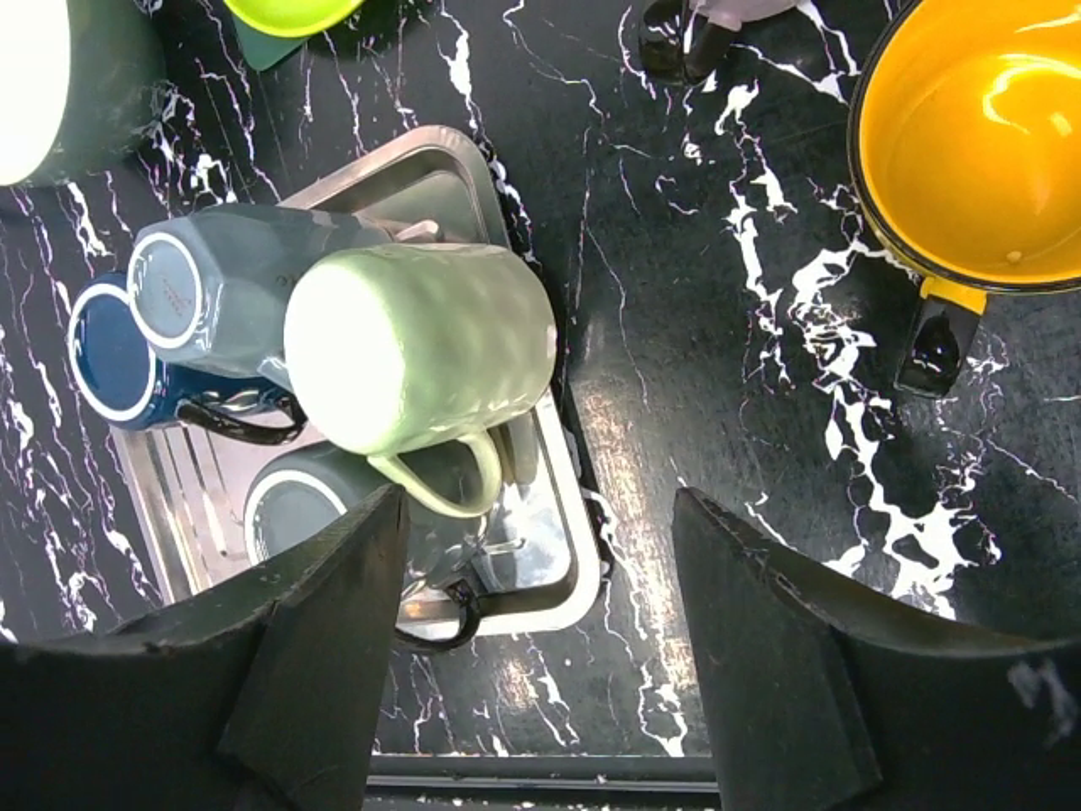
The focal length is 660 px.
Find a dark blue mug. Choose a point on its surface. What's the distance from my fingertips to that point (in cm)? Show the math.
Where the fingertips would meet: at (539, 499), depth ≈ 14.9 cm
Dark blue mug: at (141, 392), depth ≈ 33.0 cm
Forward = object depth − fingertip depth = 33.0 − 14.9 = 18.1 cm
Right of the fingertips ≈ -20.3 cm
Down from the fingertips ≈ -2.9 cm
Total distance = √(forward² + right² + down²) = √(18.1² + (-20.3)² + (-2.9)²) = 27.4 cm
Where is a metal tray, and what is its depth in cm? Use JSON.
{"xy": [190, 477], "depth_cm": 45.6}
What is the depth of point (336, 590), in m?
0.10
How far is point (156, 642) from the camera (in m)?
0.06
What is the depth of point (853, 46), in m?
0.25
